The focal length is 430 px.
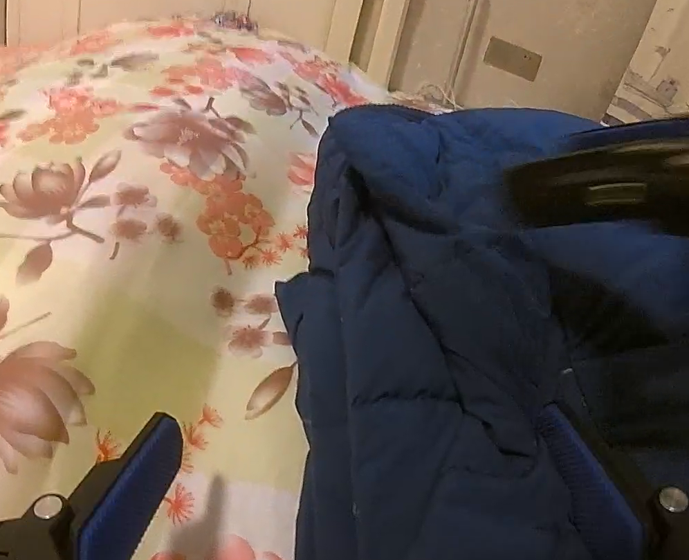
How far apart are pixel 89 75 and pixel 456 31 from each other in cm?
109.7

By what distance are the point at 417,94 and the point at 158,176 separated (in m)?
1.14

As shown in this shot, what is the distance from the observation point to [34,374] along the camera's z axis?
4.52 inches

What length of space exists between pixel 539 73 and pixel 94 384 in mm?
1365

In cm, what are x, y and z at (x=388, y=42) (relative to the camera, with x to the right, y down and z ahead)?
(11.8, -66.8, 106.7)

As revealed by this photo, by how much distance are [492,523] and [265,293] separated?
148mm

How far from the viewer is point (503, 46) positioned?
107.2cm

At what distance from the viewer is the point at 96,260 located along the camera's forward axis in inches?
6.09

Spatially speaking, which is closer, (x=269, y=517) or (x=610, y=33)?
(x=269, y=517)

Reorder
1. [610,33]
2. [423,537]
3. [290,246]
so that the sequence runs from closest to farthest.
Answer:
[423,537]
[290,246]
[610,33]

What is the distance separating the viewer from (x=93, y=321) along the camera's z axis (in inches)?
5.50

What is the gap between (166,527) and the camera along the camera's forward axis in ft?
0.37

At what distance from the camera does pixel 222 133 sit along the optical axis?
0.26 metres

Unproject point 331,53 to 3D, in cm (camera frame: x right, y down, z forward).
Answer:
(-4.0, -64.9, 110.6)

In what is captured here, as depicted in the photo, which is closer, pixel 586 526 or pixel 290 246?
pixel 586 526

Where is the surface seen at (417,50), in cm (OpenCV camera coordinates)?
(20.8, -67.2, 111.4)

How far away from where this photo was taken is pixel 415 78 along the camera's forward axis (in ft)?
3.82

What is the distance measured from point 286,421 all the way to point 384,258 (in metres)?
0.07

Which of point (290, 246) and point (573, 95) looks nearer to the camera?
point (290, 246)

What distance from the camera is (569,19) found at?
97.8 cm

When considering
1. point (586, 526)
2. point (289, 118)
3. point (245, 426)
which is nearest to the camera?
point (586, 526)

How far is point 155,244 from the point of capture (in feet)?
0.58
